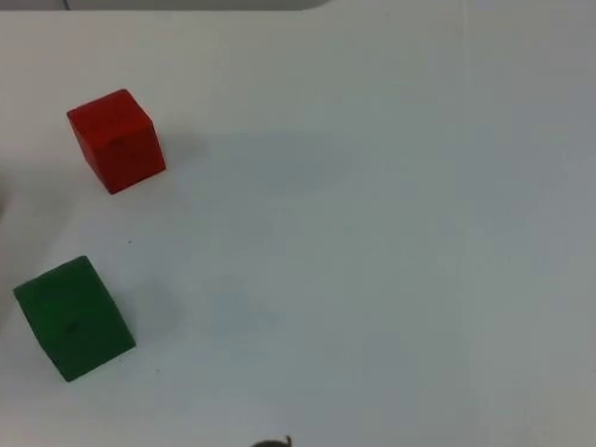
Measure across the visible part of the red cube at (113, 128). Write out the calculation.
Actual size: about 6.7 cm
Opposite edges: (100, 98), (137, 182)
Size in the image = sqrt((137 - 100)^2 + (182 - 98)^2) = 92 px
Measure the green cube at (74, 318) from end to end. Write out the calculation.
Actual size: about 6.7 cm
Opposite edges: (50, 272), (99, 365)
Size in the image = sqrt((99 - 50)^2 + (365 - 272)^2) = 105 px
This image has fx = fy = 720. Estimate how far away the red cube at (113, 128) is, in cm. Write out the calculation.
Depth = focal length * actual size / size in the image = 720 * 6.7 / 92 = 52.4 cm
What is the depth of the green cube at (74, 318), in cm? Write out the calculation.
Depth = focal length * actual size / size in the image = 720 * 6.7 / 105 = 45.9 cm
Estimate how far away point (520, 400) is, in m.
0.44
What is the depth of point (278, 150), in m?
0.58
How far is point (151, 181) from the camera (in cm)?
56.7
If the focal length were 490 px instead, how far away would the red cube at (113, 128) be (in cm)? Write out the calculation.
Depth = focal length * actual size / size in the image = 490 * 6.7 / 92 = 35.7 cm
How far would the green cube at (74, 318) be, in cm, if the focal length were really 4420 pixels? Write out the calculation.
Depth = focal length * actual size / size in the image = 4420 * 6.7 / 105 = 282.0 cm
